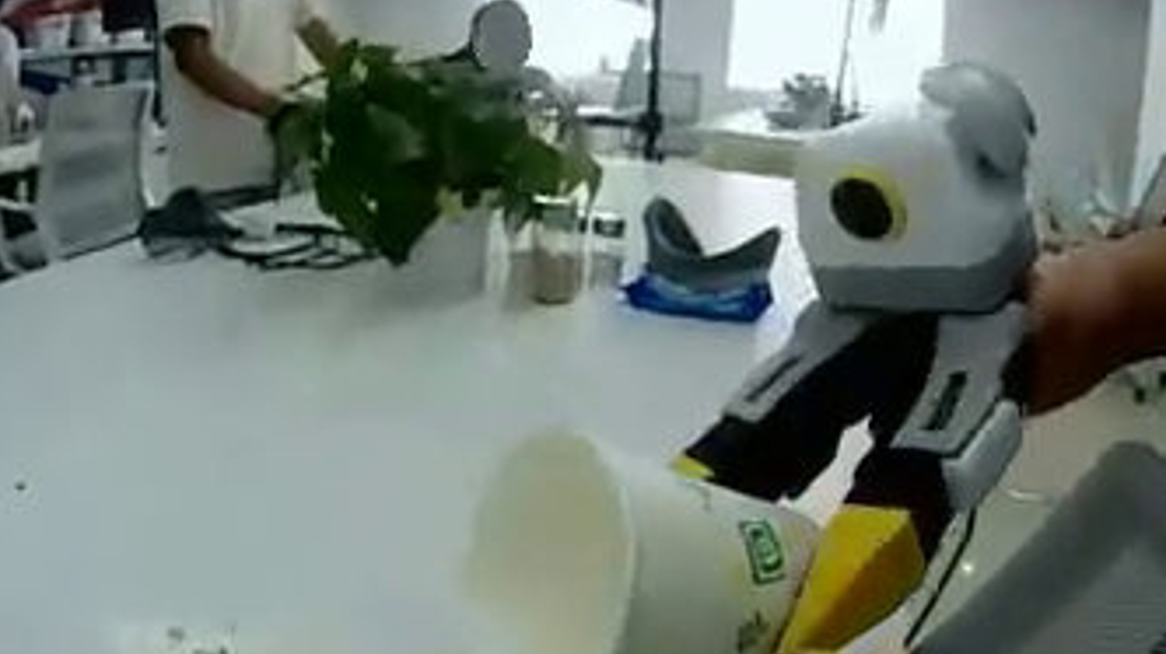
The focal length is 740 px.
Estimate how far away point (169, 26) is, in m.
1.312
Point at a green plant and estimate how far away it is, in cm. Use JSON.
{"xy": [404, 141], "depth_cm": 75.5}
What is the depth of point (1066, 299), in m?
0.242
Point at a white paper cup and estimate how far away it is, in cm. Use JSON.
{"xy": [639, 582], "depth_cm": 13.9}
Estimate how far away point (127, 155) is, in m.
2.072
